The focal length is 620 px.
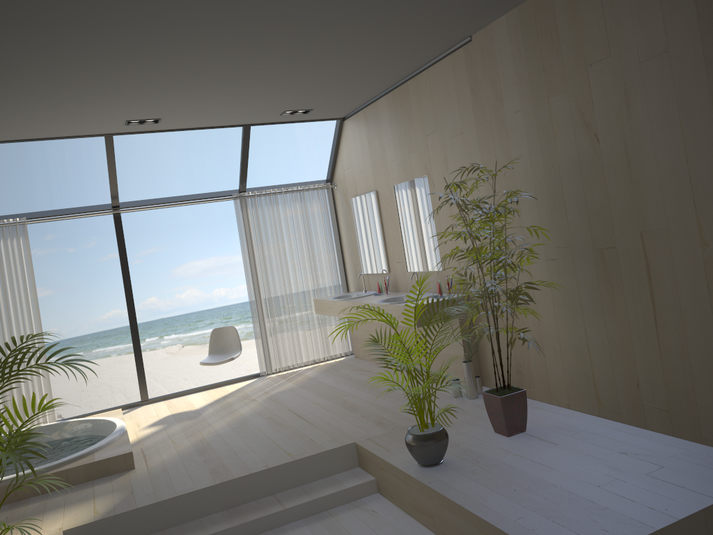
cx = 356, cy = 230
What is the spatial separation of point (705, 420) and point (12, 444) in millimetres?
3396

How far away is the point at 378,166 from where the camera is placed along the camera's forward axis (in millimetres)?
6345

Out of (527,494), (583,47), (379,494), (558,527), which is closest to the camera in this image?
(558,527)

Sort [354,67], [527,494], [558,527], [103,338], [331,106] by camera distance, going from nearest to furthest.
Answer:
[558,527] → [527,494] → [354,67] → [331,106] → [103,338]

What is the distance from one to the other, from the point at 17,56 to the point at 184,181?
528 inches

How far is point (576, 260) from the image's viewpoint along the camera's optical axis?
3.97 metres

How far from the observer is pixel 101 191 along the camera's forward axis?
1607cm

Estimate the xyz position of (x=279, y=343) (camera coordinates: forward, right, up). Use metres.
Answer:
(7.01, -0.87, -1.29)

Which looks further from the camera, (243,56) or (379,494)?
(243,56)

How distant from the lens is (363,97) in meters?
6.12

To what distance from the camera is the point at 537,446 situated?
143 inches

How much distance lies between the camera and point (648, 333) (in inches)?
139

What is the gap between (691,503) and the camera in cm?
271

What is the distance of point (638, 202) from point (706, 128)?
1.85 feet

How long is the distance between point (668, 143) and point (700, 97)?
0.94ft

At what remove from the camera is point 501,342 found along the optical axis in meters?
4.83

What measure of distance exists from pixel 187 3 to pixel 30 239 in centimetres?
1394

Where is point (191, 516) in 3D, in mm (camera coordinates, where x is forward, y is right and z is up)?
(3774, -1008, -1751)

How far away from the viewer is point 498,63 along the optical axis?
440 cm

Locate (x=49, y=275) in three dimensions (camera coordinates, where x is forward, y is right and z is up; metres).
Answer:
(15.33, -7.65, -1.12)

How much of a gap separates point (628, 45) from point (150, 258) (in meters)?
14.9

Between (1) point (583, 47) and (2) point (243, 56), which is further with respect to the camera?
(2) point (243, 56)

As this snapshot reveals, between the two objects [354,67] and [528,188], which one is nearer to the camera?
[528,188]
